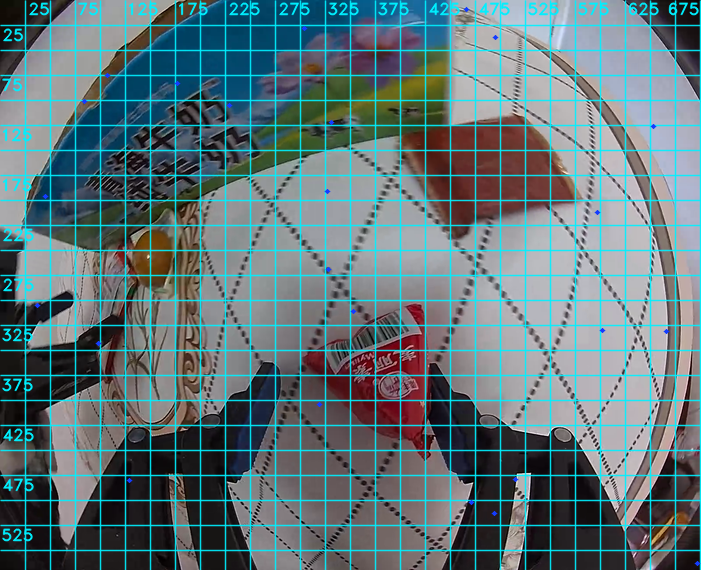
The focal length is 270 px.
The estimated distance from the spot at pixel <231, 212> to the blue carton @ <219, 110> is 3.0 inches.
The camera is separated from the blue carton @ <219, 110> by 3.8 inches.
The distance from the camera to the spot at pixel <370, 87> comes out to 4.1 inches.
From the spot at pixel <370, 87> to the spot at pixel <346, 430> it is 6.8 inches.
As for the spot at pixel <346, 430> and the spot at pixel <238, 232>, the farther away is the spot at pixel <238, 232>.
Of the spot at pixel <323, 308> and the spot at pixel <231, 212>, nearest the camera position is the spot at pixel <323, 308>.
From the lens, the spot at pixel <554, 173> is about 4.5 inches away.
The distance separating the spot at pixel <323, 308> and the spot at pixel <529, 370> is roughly 4.5 inches.
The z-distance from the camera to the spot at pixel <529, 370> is 4.5 inches.
